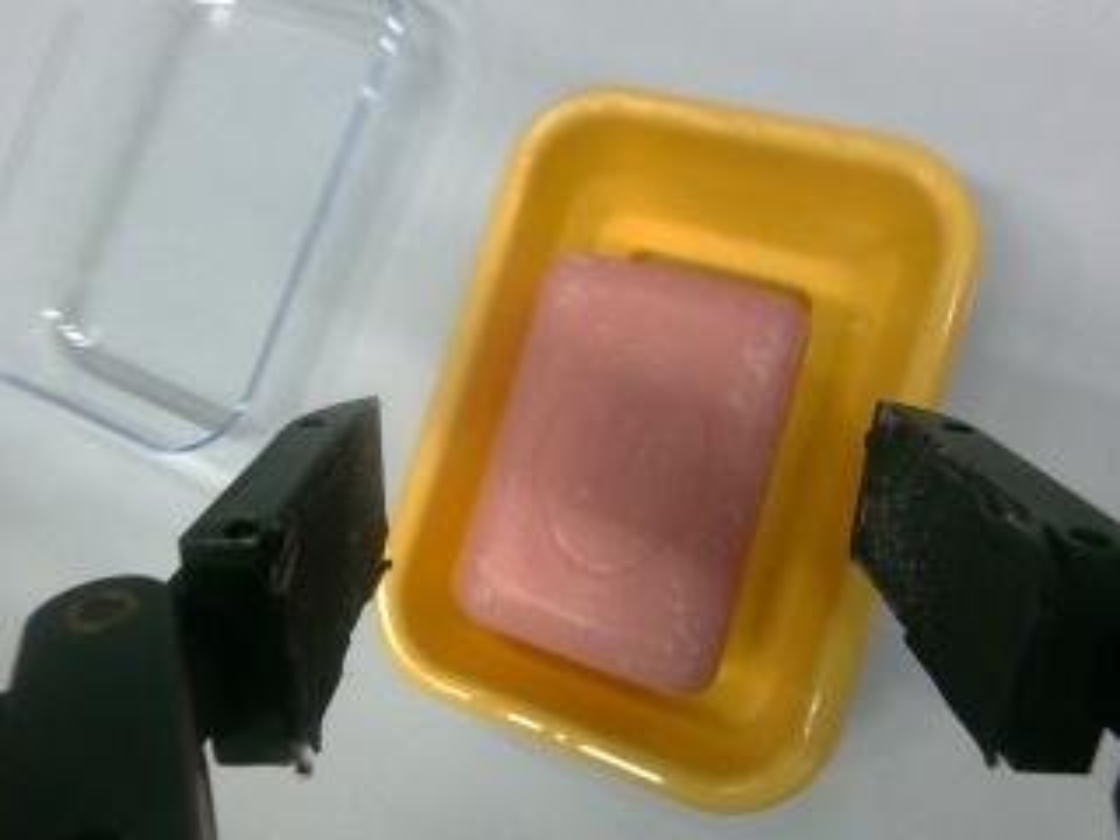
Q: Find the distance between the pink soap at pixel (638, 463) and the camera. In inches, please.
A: 5.6 inches
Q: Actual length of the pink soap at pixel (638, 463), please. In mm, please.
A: 78 millimetres
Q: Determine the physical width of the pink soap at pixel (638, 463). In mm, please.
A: 51 millimetres
